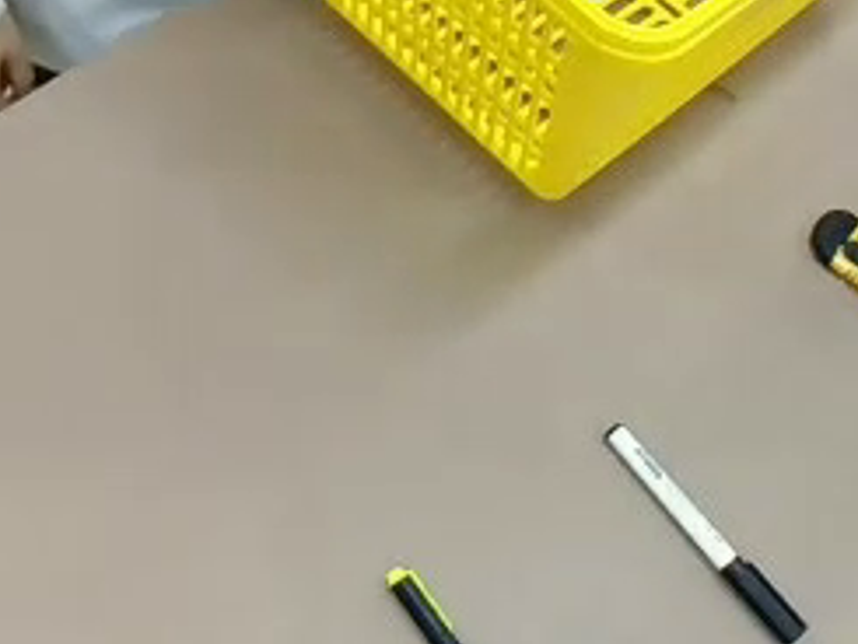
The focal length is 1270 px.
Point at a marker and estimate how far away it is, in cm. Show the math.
Location: (726, 561)
Edge pixels: (609, 429), (797, 637)
Size in pixels = √((797 − 609)² + (637 − 429)²) = 280 px
True size ≈ 13.7 cm
Distance from the camera = focal length × true size / size in pixels = 1270 × 13.7 / 280 = 62.1 cm
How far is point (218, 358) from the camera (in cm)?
60.5
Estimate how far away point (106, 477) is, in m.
0.568
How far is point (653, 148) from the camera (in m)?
0.705
